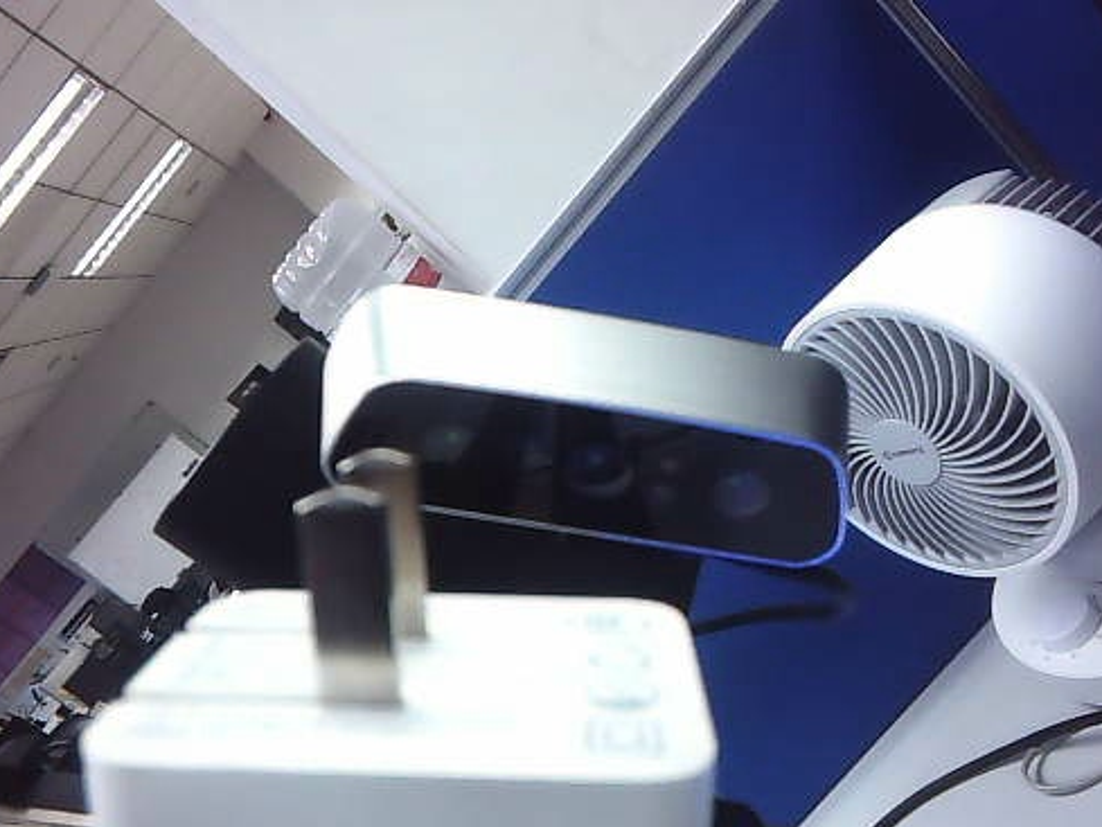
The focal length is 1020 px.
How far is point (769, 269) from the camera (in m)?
0.68
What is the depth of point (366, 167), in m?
1.59
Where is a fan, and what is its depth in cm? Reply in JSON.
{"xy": [1035, 359], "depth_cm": 48.5}
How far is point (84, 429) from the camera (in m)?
6.16
